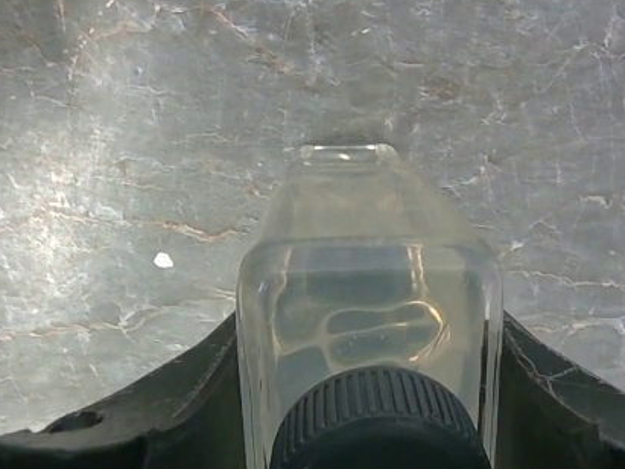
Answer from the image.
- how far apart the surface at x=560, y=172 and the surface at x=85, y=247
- Approximately 21 cm.
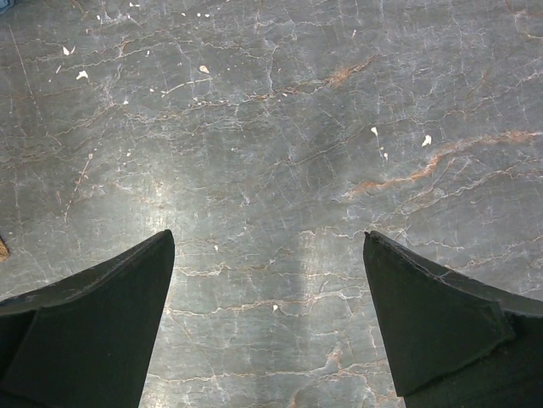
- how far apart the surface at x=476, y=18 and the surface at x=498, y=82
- Approximately 6 cm.
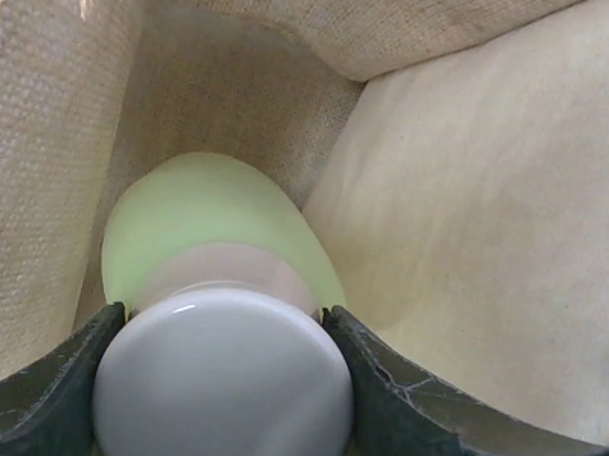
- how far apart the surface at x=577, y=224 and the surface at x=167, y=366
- Approximately 9 cm.
